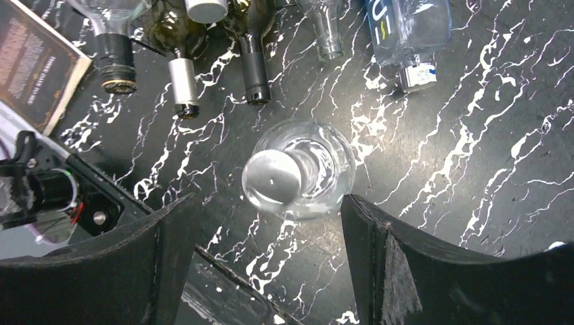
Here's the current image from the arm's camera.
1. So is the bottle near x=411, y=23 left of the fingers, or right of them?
The bottle near x=411, y=23 is positioned to the gripper's right.
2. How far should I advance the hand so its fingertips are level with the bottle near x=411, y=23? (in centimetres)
The along-axis distance from the fingertips to the bottle near x=411, y=23 works out to 19.6 cm.
